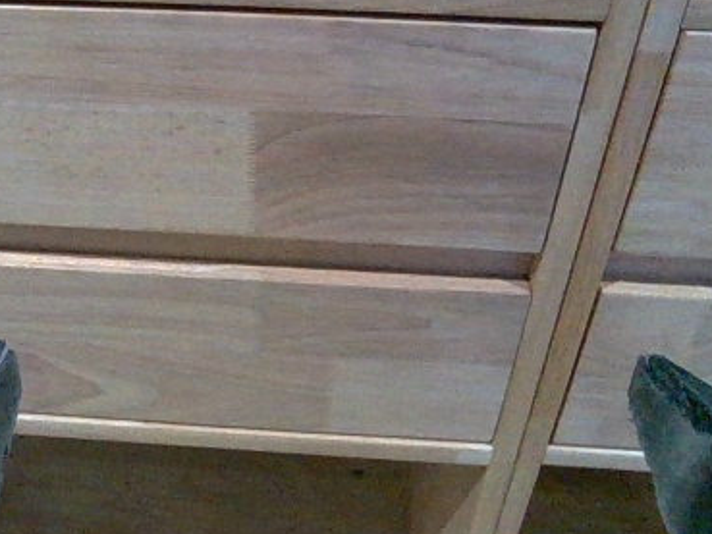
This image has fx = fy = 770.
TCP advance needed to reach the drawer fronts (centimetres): 30.4
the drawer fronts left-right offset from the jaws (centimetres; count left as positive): 9.0
